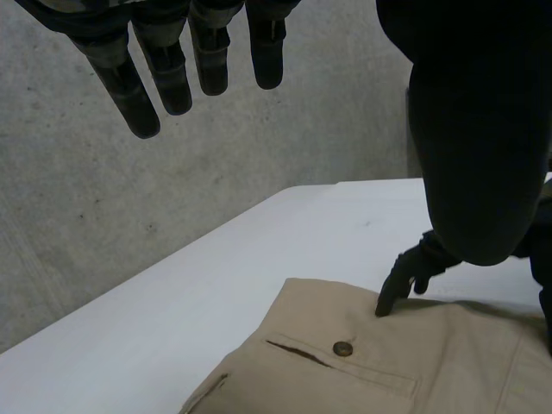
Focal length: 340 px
Estimate the distance from the camera to pixel 299,211. Give it in millimetres. Roughly is fine. Write numbers in words.
Answer:
seven hundred sixty-seven millimetres
Which is the closer of the two, pixel 416,226 or pixel 481,289?
Answer:
pixel 481,289
How far is pixel 530,379 from me, looking through this camera, in millimetres? Roughly is fine. Write numbers in words.
Answer:
two hundred forty-three millimetres
How much distance separates the camera from pixel 292,179, in millimetres? Roughly is fine. Write numbers in words.
Answer:
one thousand forty-four millimetres
How far back from the lens is pixel 518,276, in millimetres? Roughly is fine. Write numbers in words.
Answer:
three hundred sixty-three millimetres
Camera-to-pixel 419,331 range, in millimetres? Roughly is fine. Write numbers in words.
Answer:
three hundred nine millimetres
Could you work out the distance between pixel 530,379 and pixel 419,331, in millimetres? Roughly is fine. Write numbers in words.
Answer:
eighty-five millimetres
